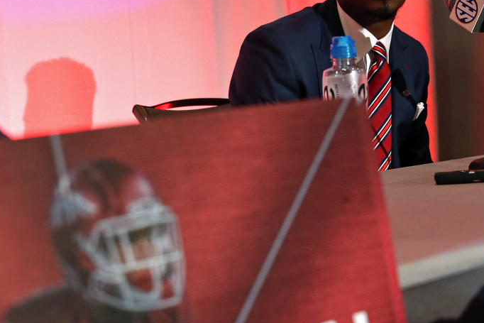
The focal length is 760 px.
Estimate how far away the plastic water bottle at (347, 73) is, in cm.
163.0
